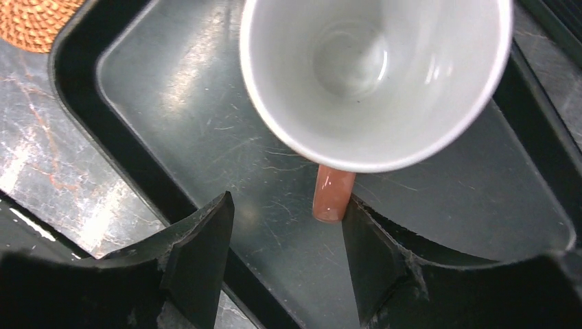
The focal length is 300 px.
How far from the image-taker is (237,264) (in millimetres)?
237

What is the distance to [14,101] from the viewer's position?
22.9cm

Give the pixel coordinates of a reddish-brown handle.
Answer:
(333, 195)

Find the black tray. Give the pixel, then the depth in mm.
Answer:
(171, 103), 212 mm

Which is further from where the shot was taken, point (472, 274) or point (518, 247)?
point (518, 247)

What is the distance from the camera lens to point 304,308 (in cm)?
24.7

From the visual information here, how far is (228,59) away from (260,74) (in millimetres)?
112

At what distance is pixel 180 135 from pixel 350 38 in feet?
0.444

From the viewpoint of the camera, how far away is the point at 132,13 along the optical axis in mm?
195

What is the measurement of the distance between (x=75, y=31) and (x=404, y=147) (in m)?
0.208

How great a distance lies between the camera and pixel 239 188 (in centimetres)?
22.4

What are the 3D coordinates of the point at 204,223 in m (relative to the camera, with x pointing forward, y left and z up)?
(0.101, 0.029, -0.020)

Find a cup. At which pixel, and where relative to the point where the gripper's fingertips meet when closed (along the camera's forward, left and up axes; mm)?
[374,75], offset (14, -48, 66)

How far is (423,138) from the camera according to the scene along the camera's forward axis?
10.3 cm

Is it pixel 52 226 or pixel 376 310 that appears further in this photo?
pixel 52 226

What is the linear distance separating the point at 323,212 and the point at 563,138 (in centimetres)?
14.3

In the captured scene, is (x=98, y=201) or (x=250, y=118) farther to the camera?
(x=98, y=201)

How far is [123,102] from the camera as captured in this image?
21.6 cm

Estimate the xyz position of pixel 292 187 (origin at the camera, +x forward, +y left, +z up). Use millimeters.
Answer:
(218, -2, -16)

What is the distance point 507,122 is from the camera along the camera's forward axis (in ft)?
0.615
